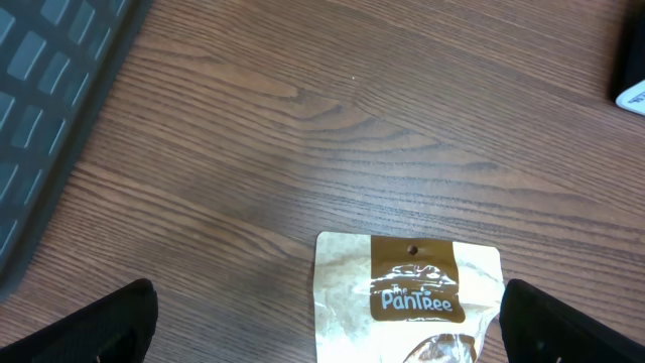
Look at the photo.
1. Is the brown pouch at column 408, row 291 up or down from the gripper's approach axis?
down
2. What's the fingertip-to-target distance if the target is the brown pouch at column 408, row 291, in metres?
0.171 metres
